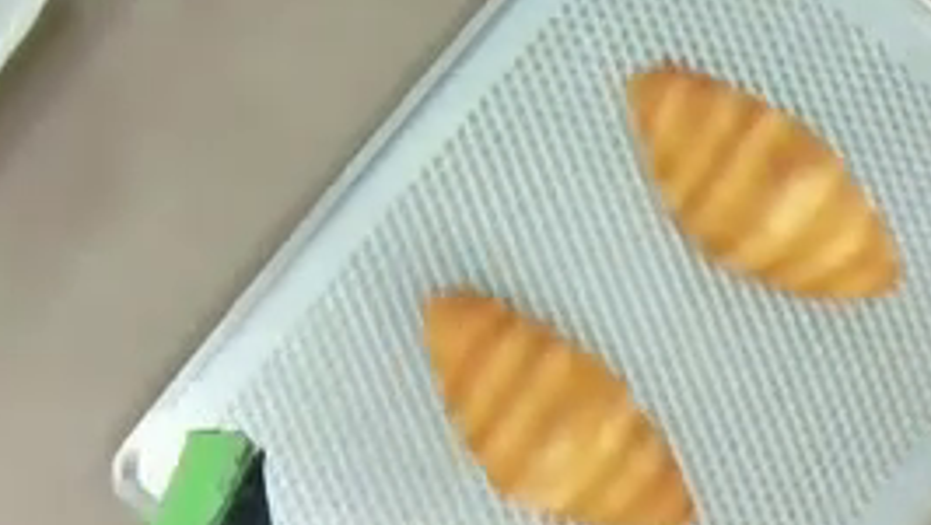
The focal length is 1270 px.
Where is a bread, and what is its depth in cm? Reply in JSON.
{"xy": [544, 414], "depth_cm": 50.5}
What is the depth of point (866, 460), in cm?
57.0
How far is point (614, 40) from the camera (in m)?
0.571
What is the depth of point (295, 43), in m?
0.551
